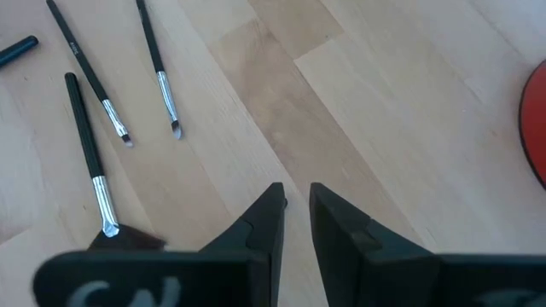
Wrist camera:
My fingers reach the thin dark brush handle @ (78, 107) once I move 15cm left, 2cm up and 10cm forward.
